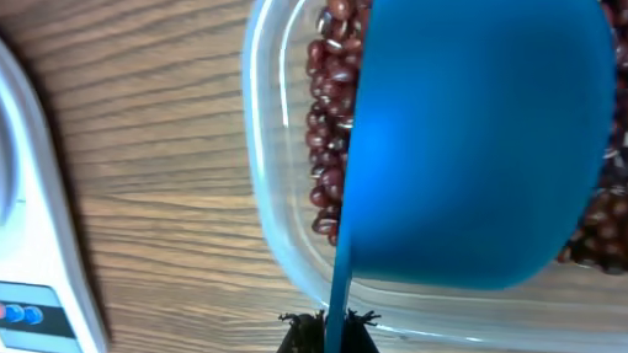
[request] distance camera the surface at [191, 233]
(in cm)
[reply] 21.8 centimetres
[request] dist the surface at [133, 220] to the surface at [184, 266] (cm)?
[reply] 3.8 centimetres
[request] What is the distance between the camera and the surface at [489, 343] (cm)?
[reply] 18.5 centimetres
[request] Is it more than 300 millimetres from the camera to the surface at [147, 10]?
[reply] nope
